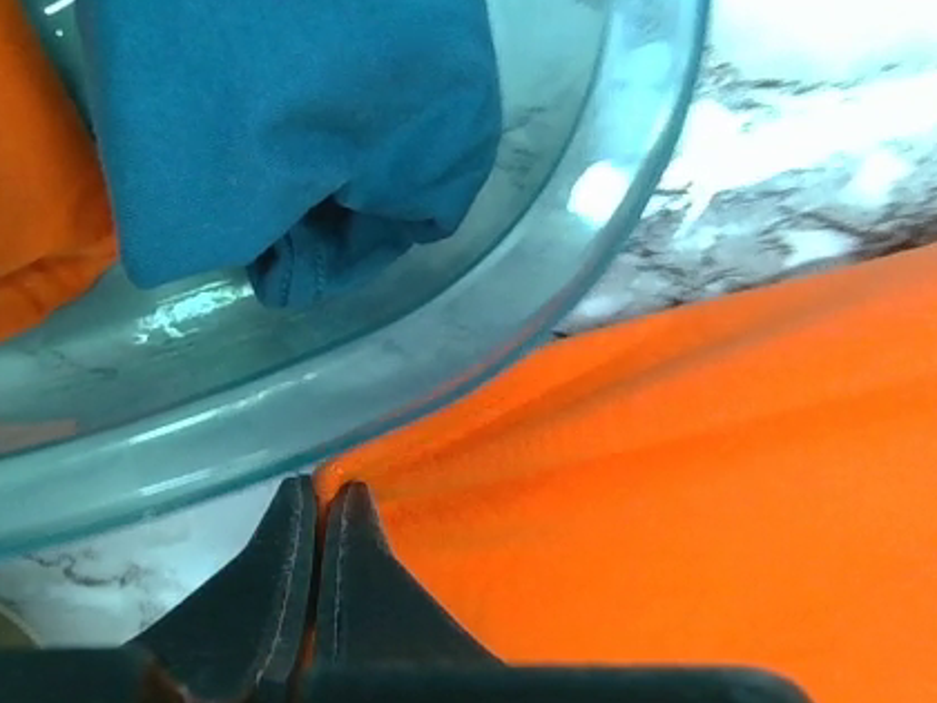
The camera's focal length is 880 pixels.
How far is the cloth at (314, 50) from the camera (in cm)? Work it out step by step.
Actual size ≈ 7.2 cm
Edge pixels: (88, 91), (488, 20)
Size in pixels = √((488 - 88)² + (91 - 20)²) = 406 px
Depth = focal length × actual size / size in pixels = 880 × 7.2 / 406 = 15.6 cm
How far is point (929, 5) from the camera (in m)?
0.205
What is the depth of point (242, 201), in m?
0.146
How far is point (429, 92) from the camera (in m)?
0.158
